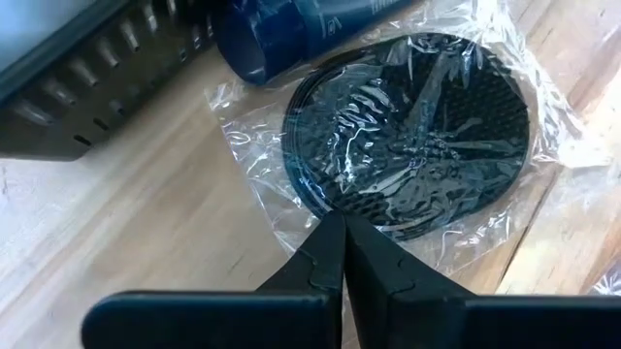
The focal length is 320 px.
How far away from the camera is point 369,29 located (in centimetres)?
11.8

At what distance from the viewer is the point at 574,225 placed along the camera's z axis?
4.25 inches

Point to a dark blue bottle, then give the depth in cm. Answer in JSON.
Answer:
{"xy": [290, 28], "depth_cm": 10.2}

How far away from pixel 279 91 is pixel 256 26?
0.02m

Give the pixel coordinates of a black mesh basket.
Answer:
[87, 87]

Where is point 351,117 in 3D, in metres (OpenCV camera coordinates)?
(0.014, -0.021, 0.110)

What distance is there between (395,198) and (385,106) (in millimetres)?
33

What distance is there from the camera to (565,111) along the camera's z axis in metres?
0.12

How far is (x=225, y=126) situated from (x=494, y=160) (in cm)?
9.5

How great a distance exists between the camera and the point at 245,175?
0.11m

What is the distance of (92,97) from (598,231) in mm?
170

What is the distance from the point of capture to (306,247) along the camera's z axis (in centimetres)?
7.7

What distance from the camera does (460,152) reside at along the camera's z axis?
4.27 inches

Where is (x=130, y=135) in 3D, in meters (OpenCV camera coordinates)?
(-0.063, -0.015, 0.108)

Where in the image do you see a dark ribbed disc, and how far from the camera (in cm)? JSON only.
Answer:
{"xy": [412, 131], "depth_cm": 10.9}

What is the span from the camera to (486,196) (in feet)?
0.34

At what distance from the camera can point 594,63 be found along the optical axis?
0.402 feet
